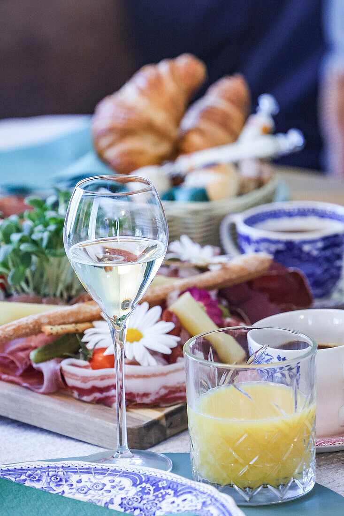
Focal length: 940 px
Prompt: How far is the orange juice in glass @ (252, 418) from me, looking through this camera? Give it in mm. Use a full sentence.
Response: Measured from the camera, the orange juice in glass @ (252, 418) is 544 millimetres away.

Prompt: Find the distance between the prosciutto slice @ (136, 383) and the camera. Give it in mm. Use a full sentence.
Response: The prosciutto slice @ (136, 383) sits 645 millimetres from the camera.

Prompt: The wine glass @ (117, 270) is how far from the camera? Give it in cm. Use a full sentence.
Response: Measured from the camera, the wine glass @ (117, 270) is 56.3 centimetres away.

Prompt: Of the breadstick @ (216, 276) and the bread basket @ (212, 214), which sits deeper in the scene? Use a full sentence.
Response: Out of the breadstick @ (216, 276) and the bread basket @ (212, 214), the one further from the camera is the bread basket.

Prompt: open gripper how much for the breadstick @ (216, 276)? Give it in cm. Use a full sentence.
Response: The true width of the breadstick @ (216, 276) is 1.5 centimetres.

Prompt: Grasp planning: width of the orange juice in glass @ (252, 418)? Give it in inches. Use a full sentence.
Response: The physical width of the orange juice in glass @ (252, 418) comes out to 2.9 inches.

